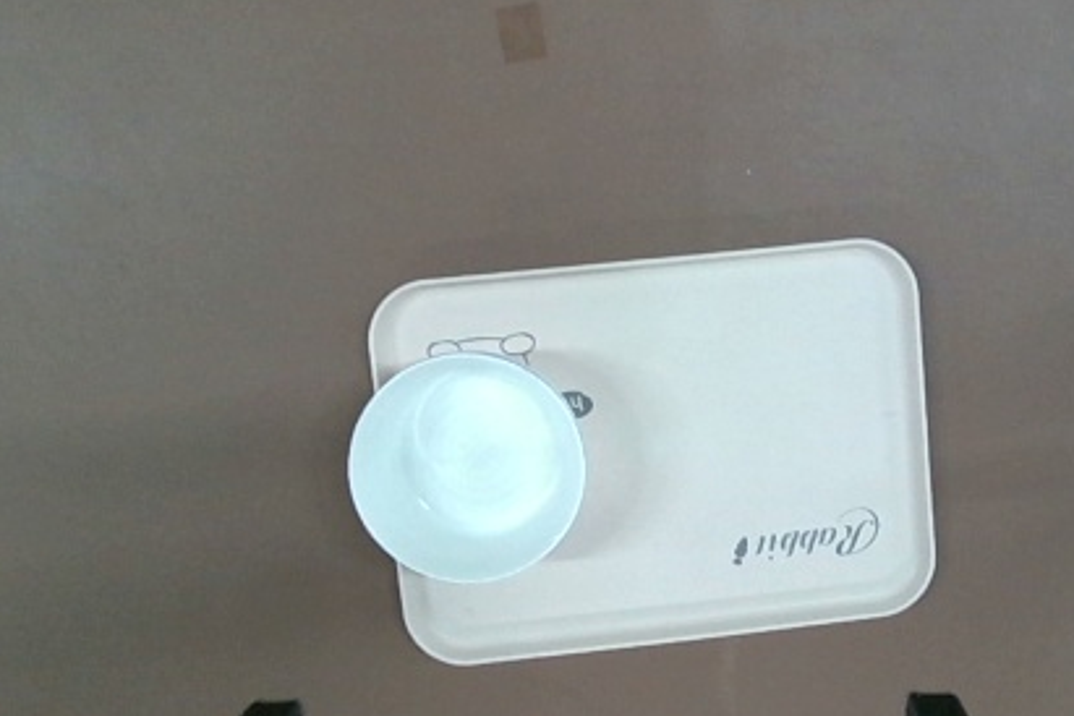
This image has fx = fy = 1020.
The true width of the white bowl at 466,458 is 12 cm.
